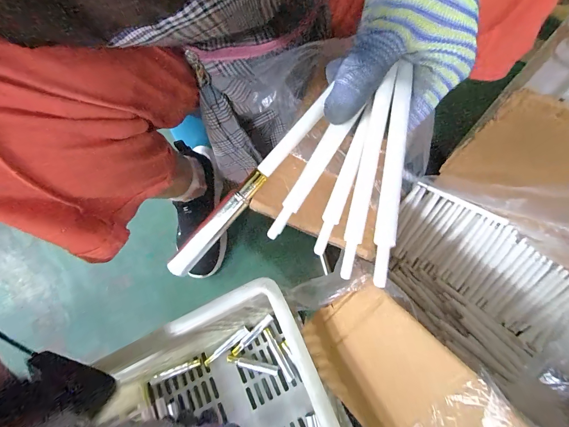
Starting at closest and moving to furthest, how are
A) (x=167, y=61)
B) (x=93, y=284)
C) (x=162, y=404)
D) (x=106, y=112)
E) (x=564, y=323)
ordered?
(x=106, y=112) < (x=167, y=61) < (x=564, y=323) < (x=162, y=404) < (x=93, y=284)

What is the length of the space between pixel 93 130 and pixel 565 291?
641mm

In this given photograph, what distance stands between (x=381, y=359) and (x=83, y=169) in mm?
293

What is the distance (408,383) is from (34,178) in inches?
12.75

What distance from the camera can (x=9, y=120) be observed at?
148 millimetres

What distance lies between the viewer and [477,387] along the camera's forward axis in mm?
211

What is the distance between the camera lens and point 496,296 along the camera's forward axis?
16.62 inches

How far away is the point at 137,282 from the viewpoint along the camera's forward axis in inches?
21.36

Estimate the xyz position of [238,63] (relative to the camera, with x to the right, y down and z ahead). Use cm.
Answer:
(-5.2, -17.0, 30.7)

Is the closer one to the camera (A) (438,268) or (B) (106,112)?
(B) (106,112)

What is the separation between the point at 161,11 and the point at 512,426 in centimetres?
36.3

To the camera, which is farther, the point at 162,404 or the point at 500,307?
the point at 162,404

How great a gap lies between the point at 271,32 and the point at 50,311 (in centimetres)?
65.5

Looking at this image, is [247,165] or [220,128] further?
[247,165]

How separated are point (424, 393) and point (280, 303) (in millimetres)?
142

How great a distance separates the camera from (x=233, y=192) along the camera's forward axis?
176mm

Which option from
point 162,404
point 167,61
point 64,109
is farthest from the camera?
point 162,404

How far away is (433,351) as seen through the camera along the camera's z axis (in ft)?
0.742

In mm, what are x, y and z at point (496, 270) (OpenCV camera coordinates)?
(349, 93, 447)

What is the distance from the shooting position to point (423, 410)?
0.232 m

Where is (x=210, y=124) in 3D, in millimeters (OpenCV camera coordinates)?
(-104, -125, 383)

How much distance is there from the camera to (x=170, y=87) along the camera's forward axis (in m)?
0.267

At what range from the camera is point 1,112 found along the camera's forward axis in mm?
144
